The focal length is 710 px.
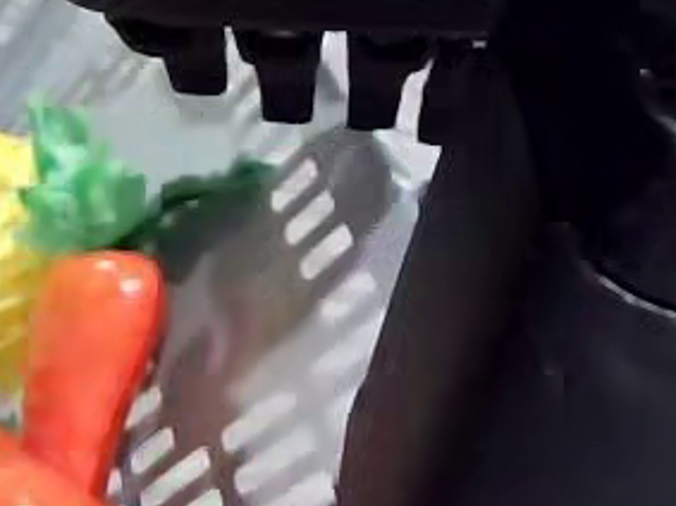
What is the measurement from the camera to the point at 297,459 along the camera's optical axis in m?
0.205

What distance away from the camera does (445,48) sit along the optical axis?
0.363 feet

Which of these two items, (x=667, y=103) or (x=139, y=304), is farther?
(x=139, y=304)

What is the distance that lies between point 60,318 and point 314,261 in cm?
7.9

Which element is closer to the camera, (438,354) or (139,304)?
(438,354)

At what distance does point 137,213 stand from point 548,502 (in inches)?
8.19

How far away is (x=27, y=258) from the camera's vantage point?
23.1cm

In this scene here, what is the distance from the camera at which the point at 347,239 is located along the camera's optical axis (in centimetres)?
20.8

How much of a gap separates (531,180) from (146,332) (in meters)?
0.199

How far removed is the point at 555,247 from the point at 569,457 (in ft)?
0.052

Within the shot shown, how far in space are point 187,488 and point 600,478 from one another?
195mm

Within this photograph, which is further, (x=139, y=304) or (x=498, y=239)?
(x=139, y=304)

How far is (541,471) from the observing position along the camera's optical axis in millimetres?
53

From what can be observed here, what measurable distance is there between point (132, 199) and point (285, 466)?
10.0 centimetres

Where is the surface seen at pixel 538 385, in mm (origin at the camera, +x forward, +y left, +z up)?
(50, -14, -9)

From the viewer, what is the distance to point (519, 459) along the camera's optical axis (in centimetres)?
5.3

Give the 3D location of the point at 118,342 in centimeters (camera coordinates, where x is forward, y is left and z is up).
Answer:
(22.4, 6.7, -2.7)

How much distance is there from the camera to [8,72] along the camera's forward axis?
0.988 ft

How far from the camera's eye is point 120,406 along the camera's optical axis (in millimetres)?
225

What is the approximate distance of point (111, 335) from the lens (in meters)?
0.223

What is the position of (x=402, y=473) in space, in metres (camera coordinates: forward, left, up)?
(0.061, -0.005, -0.019)
